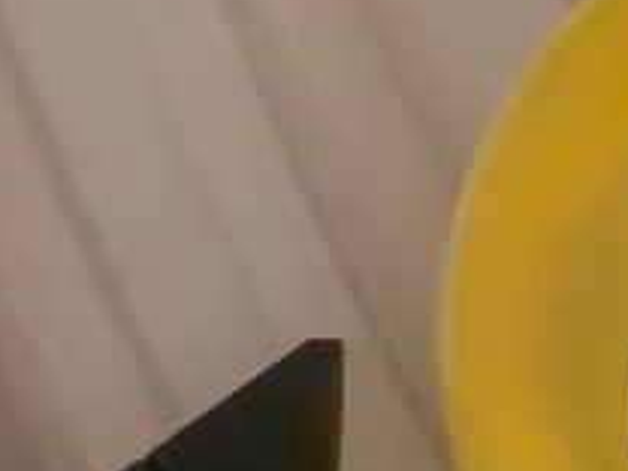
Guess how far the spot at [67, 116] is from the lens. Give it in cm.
18.1
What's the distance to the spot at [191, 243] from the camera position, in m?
0.175
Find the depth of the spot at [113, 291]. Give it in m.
0.176
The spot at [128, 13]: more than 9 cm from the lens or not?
Yes.
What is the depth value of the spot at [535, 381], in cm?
16.2
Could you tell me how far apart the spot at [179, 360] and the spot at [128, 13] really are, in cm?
6.4
